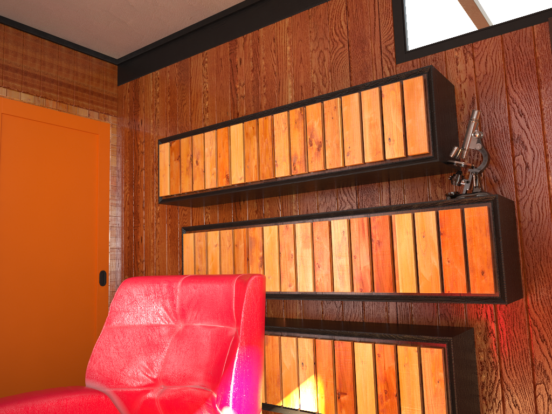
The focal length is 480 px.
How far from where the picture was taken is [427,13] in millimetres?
2259

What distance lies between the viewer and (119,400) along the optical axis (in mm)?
1435

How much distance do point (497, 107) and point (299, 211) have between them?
3.53ft

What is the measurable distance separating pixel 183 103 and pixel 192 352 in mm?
2102

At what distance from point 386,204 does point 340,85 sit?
67cm

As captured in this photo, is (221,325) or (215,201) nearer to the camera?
(221,325)

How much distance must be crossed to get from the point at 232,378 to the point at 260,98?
6.50 ft

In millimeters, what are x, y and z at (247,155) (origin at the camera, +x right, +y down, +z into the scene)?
(-145, -260, 2412)

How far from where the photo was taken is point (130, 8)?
296 cm

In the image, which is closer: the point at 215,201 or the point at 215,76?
the point at 215,201

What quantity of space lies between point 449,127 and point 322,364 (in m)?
1.15

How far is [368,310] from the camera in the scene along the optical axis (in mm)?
2296

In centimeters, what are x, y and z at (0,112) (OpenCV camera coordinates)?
(-171, -59, 296)

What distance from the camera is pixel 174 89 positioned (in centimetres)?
327

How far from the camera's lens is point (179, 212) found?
315cm

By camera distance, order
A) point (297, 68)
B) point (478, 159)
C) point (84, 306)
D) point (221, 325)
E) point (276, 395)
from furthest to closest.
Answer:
1. point (84, 306)
2. point (297, 68)
3. point (276, 395)
4. point (478, 159)
5. point (221, 325)

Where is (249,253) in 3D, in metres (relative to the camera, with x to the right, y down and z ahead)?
(-0.13, 0.23, 2.35)

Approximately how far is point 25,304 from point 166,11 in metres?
2.04

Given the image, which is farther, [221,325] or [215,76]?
[215,76]

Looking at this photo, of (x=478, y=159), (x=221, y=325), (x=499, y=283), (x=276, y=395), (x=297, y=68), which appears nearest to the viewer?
(x=221, y=325)

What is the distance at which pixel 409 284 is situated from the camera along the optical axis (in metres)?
1.86

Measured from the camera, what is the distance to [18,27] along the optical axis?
307cm

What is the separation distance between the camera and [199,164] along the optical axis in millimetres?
2614
